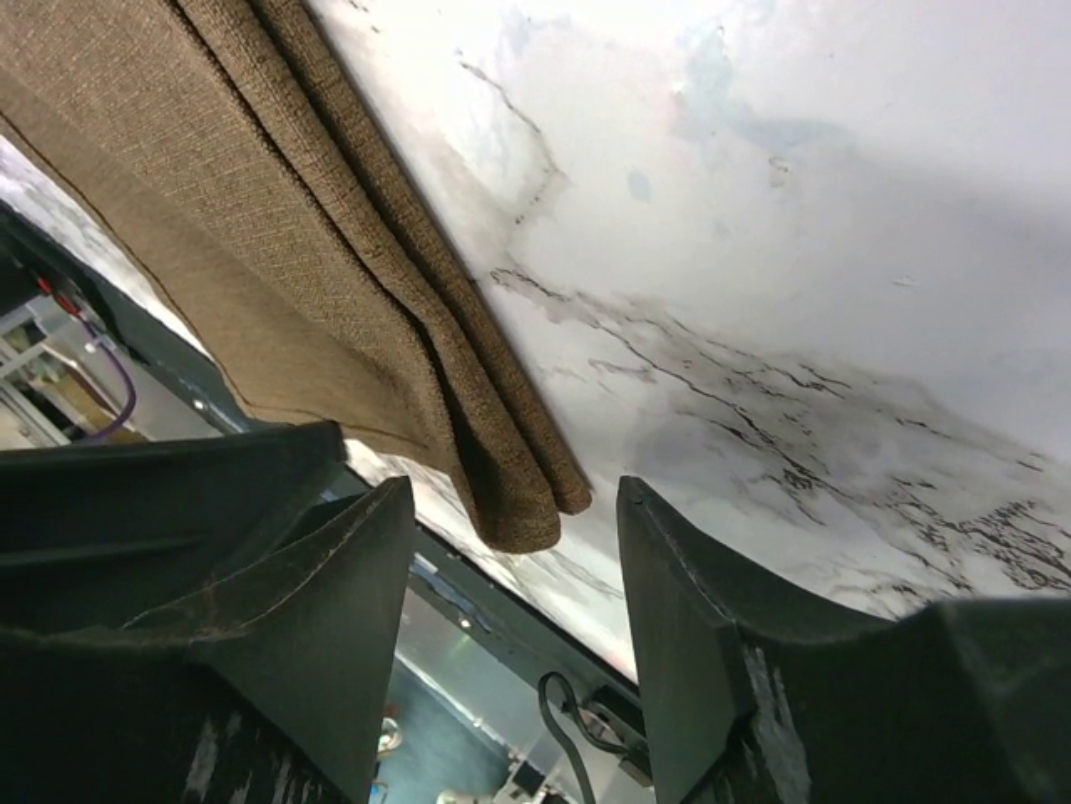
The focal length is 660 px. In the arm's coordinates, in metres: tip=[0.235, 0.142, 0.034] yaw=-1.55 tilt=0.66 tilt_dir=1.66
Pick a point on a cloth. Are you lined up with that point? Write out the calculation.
Cloth: pixel (203, 124)
Going straight down, the gripper lands at: (572, 426)
Gap right in the image ≈ -0.090 m
Gap up in the image ≈ 0.056 m
Image right, in the arm's axes = (cos(yaw), sin(yaw)) = (cos(-1.55), sin(-1.55)) = (0.021, -1.000)
Image up, in the arm's axes = (-sin(yaw), cos(yaw)) = (1.000, 0.021)
Move = gap right × image right + gap up × image up = -0.090 × (0.021, -1.000) + 0.056 × (1.000, 0.021) = (0.054, 0.091) m
Target = tip + move = (0.235, 0.142) + (0.054, 0.091) = (0.289, 0.233) m
Distance to move = √(0.054² + 0.091²) = 0.106 m
Lined up (within 0.02 m)? 0.106 ≥ 0.02, so no
